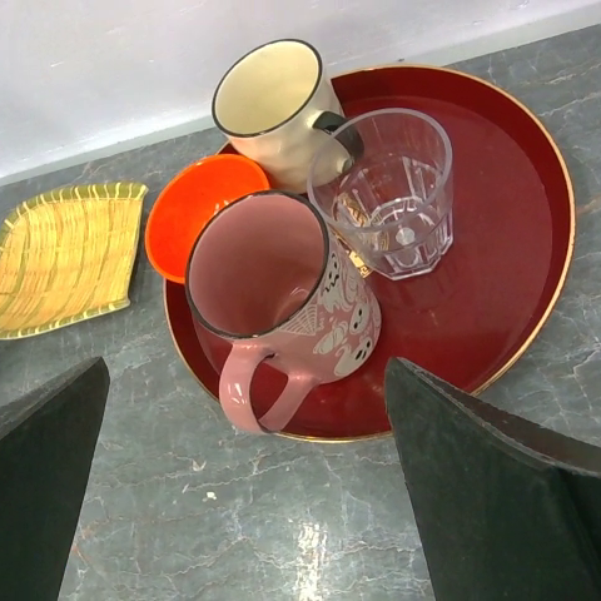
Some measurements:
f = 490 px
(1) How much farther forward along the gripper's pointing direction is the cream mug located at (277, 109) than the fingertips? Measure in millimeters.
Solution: Approx. 284 millimeters.
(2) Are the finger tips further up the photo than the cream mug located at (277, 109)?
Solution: No.
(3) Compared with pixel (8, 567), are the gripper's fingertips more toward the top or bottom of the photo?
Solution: The gripper's fingertips are nearer the top of the photo than pixel (8, 567).
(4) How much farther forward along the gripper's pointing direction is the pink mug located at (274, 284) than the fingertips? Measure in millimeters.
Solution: Approx. 145 millimeters.
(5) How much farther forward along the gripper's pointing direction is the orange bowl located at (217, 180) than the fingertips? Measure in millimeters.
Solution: Approx. 253 millimeters.
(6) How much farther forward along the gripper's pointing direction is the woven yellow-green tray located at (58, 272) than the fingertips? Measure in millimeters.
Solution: Approx. 283 millimeters.
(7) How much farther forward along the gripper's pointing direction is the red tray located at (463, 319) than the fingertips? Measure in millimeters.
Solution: Approx. 114 millimeters.
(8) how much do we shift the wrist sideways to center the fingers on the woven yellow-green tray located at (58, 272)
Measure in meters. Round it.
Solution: It comes to 0.20 meters left.
